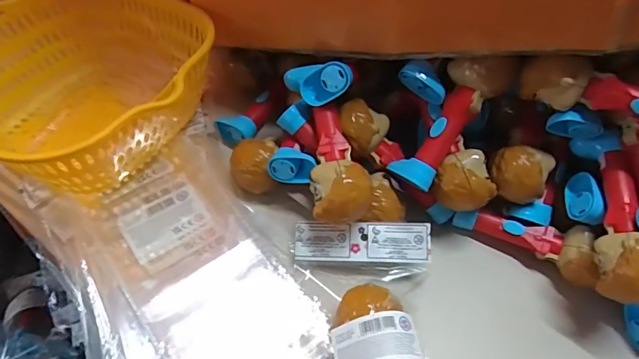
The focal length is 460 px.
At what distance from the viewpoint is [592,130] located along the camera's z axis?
0.33 m

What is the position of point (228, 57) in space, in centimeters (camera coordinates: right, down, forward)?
(-8.5, -11.4, 42.7)

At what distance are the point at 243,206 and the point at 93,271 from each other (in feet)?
0.38

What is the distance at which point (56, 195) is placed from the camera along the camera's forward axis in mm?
359

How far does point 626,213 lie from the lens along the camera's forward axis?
0.31 metres

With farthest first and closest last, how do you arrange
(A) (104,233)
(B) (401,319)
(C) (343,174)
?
(A) (104,233)
(C) (343,174)
(B) (401,319)

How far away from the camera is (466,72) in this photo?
33.2 centimetres

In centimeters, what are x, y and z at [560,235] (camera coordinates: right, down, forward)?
(18.5, 4.3, 35.1)

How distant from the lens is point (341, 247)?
1.117 feet

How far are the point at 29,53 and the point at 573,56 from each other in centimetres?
43.7

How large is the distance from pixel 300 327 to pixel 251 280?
0.162ft

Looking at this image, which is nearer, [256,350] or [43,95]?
[256,350]

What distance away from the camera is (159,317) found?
1.014 feet

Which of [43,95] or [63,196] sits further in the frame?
[43,95]

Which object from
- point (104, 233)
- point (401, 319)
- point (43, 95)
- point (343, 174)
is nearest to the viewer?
point (401, 319)

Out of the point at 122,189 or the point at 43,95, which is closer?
the point at 122,189

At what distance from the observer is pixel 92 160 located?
11.97 inches

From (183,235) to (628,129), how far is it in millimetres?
332

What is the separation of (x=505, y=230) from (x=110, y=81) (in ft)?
1.26

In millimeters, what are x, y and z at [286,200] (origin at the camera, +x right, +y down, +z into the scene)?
(-28, 18, 381)

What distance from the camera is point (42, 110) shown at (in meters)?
0.41

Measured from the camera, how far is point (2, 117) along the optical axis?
15.37 inches
